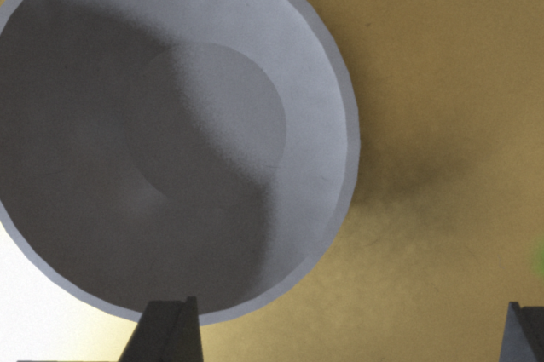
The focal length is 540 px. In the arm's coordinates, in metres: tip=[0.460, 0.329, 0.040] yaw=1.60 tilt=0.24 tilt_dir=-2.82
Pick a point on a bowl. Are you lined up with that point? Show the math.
Bowl: pixel (165, 138)
Going straight down, the gripper lands at: (361, 235)
Offset right in the picture ≈ -0.060 m
Offset up in the picture ≈ 0.029 m
Picture right, in the arm's axes = (cos(yaw), sin(yaw)) = (cos(1.60), sin(1.60)) = (-0.029, 1.000)
Picture up, in the arm's axes = (-sin(yaw), cos(yaw)) = (-1.000, -0.029)
Move = offset right × picture right + offset up × picture up = -0.060 × (-0.029, 1.000) + 0.029 × (-1.000, -0.029) = (-0.027, -0.061) m
New position = tip + move = (0.460, 0.329) + (-0.027, -0.061) = (0.433, 0.268) m
Length of the move = √((-0.027)² + (-0.061)²) = 0.067 m
Lined up (within 0.02 m)? 0.067 ≥ 0.02, so no
